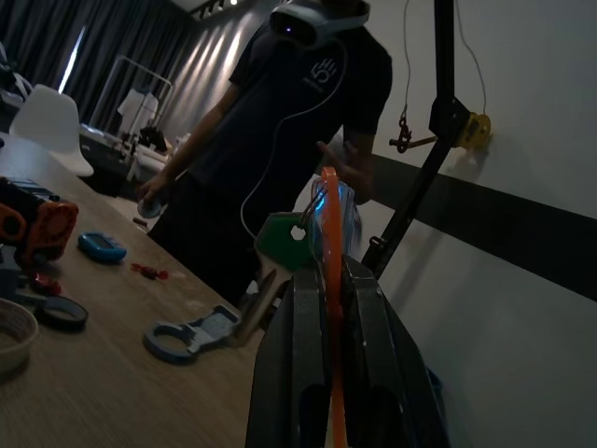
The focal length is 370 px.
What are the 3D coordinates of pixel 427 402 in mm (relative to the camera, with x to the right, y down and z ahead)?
(22, 31, 65)

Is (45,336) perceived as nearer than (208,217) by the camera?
Yes

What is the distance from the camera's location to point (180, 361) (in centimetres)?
40.1

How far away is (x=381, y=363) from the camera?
0.07 metres

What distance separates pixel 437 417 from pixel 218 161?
938mm

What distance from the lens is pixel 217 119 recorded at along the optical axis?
3.383 feet

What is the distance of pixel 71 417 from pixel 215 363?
0.615 ft

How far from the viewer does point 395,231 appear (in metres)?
1.55

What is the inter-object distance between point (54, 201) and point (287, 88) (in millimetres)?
667

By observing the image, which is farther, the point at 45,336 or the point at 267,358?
the point at 45,336

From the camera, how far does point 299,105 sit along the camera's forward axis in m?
0.96

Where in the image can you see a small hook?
(404, 141)

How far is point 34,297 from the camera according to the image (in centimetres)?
36.5

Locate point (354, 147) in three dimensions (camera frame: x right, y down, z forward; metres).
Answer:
(0.153, -0.223, 1.052)

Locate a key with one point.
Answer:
(260,301)

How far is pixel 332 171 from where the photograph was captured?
4.81 inches

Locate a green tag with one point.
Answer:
(279,242)

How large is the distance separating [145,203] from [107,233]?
42.5 cm

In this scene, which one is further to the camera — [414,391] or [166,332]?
[166,332]

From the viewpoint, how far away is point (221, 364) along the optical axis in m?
0.44
